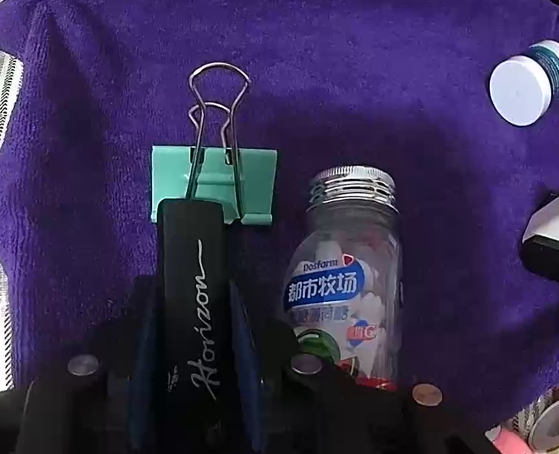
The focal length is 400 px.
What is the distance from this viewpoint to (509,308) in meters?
0.154

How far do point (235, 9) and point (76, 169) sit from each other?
0.362ft

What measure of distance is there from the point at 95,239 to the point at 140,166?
3.5cm

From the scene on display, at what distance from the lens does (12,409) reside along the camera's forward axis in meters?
0.062

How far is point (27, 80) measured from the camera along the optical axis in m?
0.110

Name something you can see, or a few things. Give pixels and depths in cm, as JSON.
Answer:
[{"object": "green clip", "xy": [213, 184], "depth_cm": 12.7}, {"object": "candy bottle", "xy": [349, 289], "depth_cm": 10.3}, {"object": "purple towel", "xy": [330, 47], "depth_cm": 18.5}, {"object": "black case", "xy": [192, 315], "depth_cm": 11.0}]

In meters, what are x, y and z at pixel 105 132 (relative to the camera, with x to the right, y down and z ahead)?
(-0.064, -0.035, 0.135)

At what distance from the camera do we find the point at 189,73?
160 millimetres

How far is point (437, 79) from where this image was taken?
0.196 meters

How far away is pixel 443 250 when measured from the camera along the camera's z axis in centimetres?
15.6

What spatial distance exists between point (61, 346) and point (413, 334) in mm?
117

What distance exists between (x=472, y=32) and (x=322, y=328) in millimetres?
224

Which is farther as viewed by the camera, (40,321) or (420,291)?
(420,291)

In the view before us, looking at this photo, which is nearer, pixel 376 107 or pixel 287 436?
pixel 287 436

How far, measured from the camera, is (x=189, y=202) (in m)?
0.121

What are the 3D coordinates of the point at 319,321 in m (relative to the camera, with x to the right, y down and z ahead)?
(0.011, 0.024, 0.100)

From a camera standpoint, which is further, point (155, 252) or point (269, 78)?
point (269, 78)

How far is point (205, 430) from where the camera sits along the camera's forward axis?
0.098 metres
